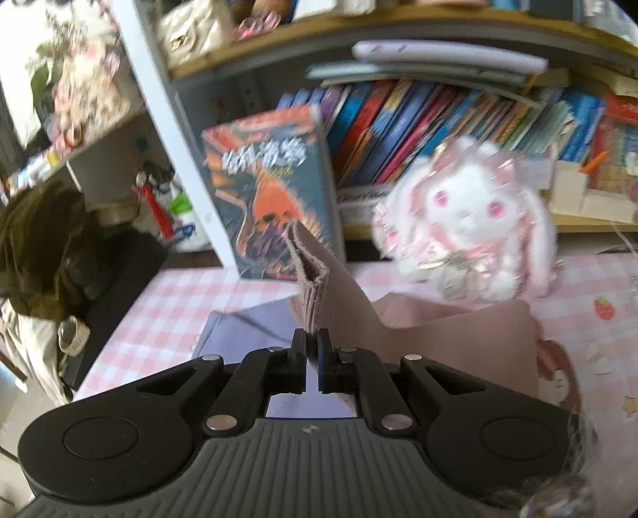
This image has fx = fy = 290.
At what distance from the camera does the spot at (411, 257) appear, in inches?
13.2
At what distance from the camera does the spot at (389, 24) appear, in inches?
9.2
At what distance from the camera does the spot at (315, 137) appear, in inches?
11.7
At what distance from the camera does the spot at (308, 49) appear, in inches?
13.4
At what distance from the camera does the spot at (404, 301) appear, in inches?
12.7
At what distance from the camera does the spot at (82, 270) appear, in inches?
16.3
